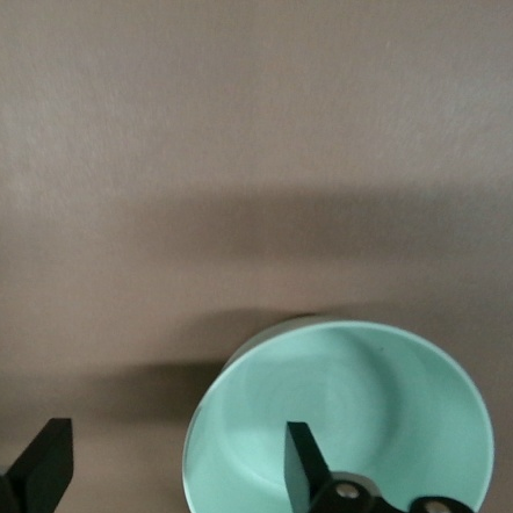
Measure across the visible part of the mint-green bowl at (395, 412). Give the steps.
Physical size ≈ 12.0 cm
Edges: (183, 458), (479, 394)
Size in the image = √((479 - 183)² + (458 - 394)²) = 303 px
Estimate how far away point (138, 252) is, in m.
0.198
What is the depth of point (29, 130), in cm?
18.7
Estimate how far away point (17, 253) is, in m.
0.198
